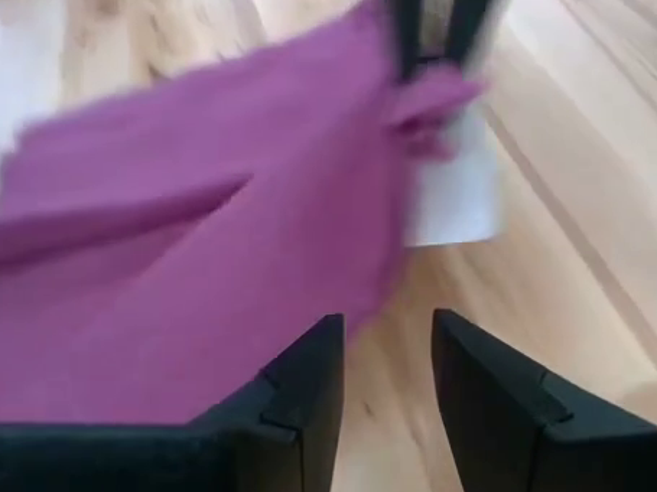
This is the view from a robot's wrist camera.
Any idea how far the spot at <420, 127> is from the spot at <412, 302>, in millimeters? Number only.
89
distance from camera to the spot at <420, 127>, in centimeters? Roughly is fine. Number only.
12
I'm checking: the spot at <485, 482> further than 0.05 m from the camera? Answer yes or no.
yes
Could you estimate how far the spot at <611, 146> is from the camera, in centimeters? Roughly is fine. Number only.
21
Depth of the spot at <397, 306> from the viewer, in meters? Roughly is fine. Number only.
0.19
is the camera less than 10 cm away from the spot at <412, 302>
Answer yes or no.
no
